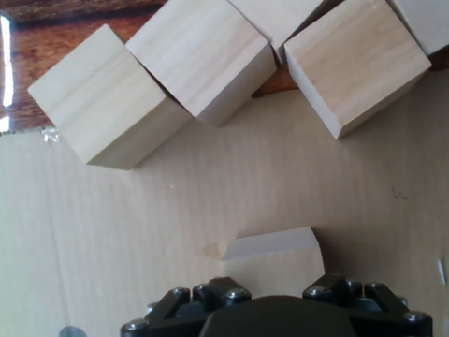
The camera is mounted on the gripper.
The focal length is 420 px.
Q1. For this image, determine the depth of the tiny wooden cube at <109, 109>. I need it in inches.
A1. Approximately 9.6 in

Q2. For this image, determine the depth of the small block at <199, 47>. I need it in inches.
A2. Approximately 9.5 in

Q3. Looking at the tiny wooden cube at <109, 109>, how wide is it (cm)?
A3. Approximately 7.9 cm

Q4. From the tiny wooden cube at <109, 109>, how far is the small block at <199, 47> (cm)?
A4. Approximately 6.2 cm

